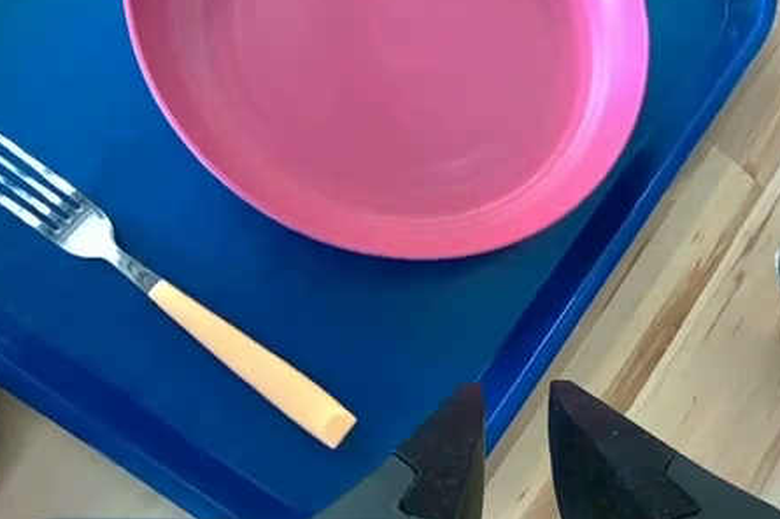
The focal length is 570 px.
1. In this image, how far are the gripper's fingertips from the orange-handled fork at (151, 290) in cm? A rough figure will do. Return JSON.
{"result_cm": 22}
